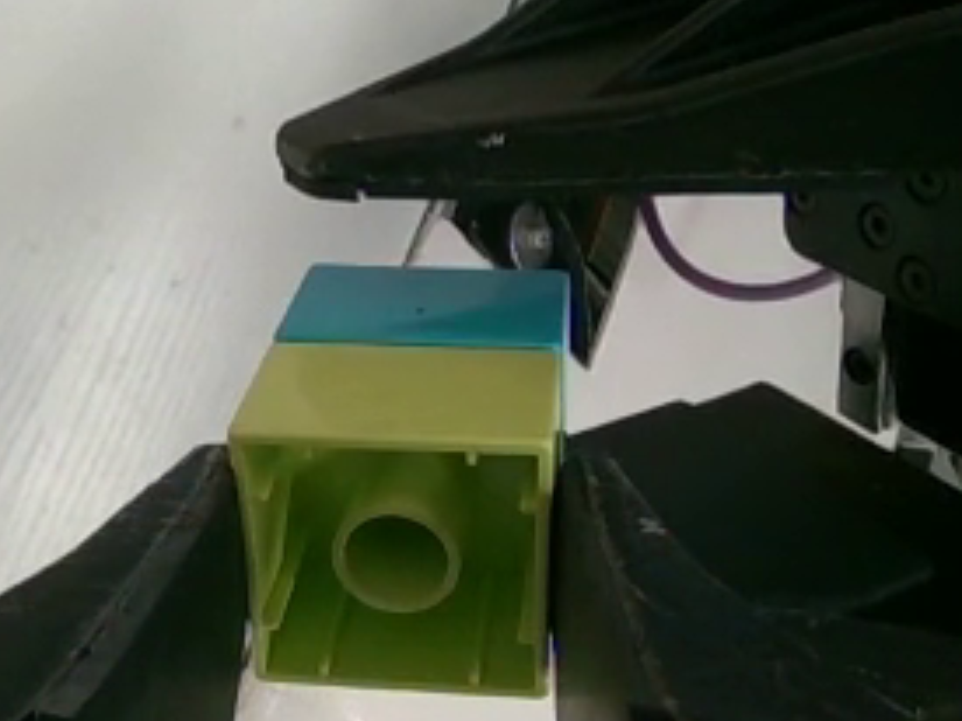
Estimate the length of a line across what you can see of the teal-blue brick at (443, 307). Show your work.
True size ≈ 3.1 cm
Endpoints: (293, 303), (565, 311)
Apparent size = √((565 − 293)² + (311 − 303)²) = 272 px
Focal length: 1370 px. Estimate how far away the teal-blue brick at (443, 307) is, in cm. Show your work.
Distance from the camera = focal length × true size / apparent size = 1370 × 3.1 / 272 = 15.6 cm
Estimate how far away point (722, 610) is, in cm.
9.8
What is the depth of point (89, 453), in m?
0.381
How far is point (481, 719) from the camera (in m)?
0.541
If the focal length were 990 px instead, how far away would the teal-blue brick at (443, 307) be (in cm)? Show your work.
Distance from the camera = focal length × true size / apparent size = 990 × 3.1 / 272 = 11.3 cm
